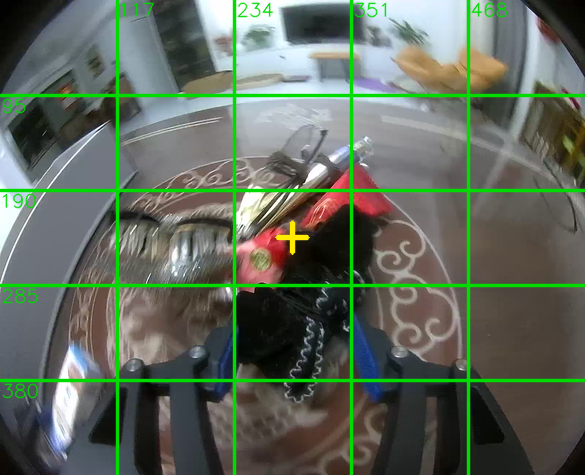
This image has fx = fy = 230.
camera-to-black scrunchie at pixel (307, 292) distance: 4.2 inches.
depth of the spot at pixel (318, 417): 3.9 inches.
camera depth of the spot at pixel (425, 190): 7.0 inches.
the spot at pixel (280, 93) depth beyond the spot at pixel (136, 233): 62.5 inches.
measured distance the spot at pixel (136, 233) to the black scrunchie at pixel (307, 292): 4.1 inches.
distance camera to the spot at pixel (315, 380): 3.7 inches.
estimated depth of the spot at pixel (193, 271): 4.5 inches.
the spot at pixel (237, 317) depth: 4.0 inches.
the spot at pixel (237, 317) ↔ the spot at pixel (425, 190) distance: 7.3 inches.
